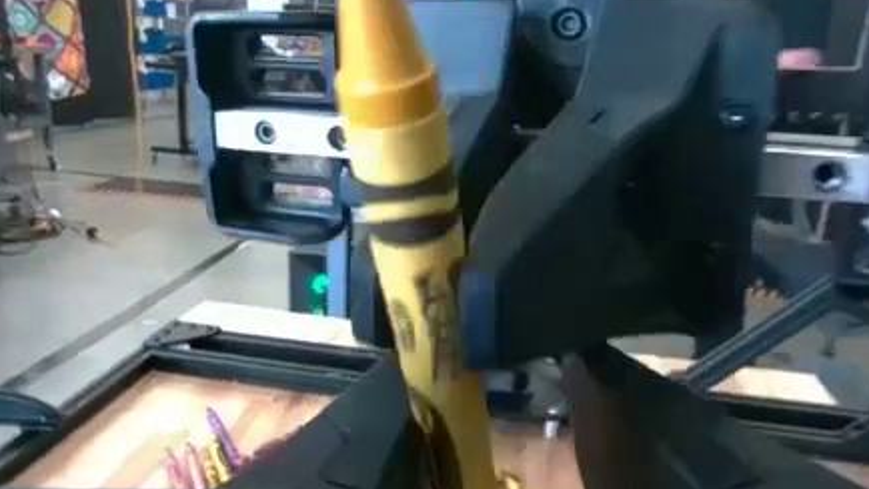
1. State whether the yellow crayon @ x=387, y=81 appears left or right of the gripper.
Left, judging by the image.
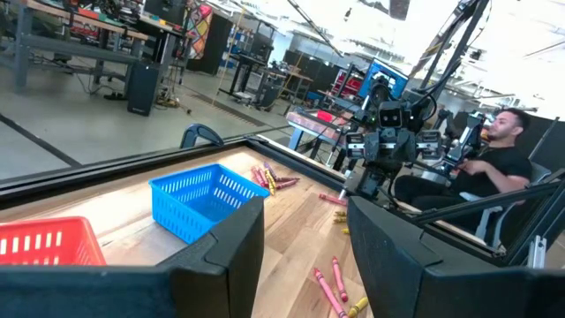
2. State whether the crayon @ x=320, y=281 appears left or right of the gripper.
Right, judging by the image.
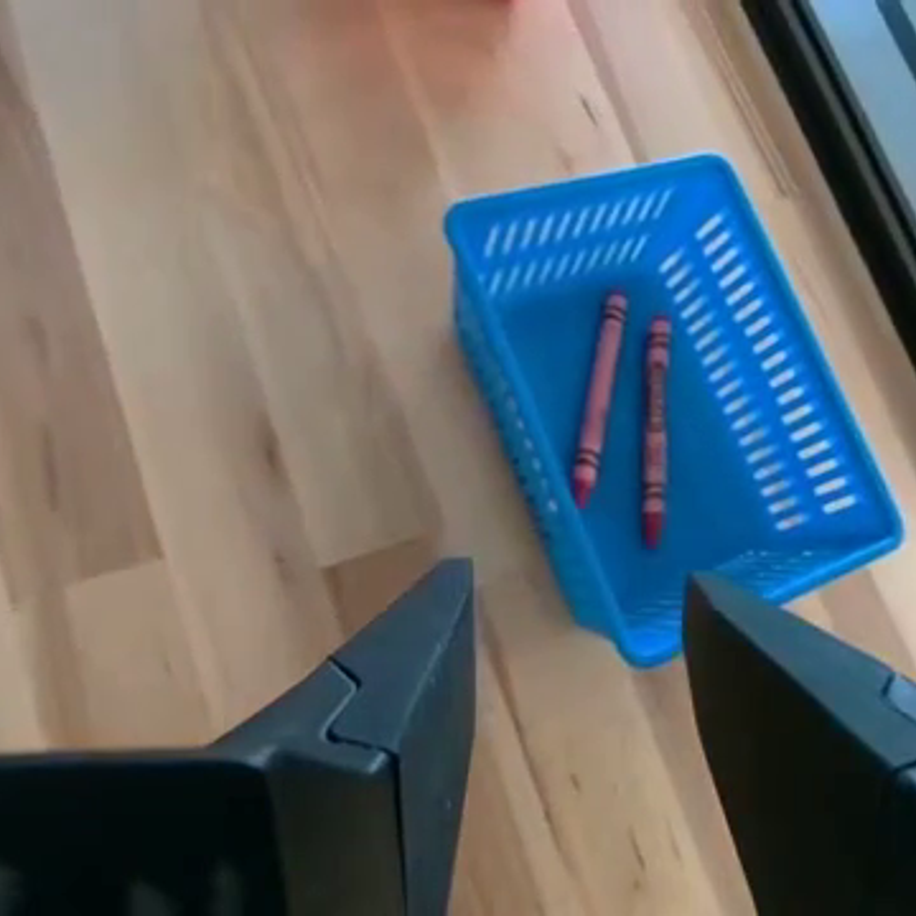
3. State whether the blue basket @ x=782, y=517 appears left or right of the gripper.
Right, judging by the image.
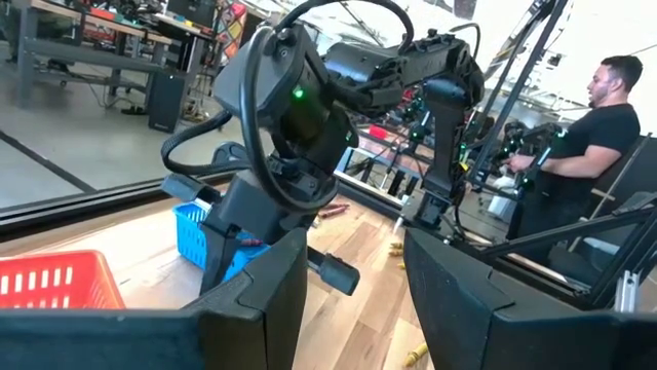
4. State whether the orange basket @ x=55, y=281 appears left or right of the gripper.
Left, judging by the image.
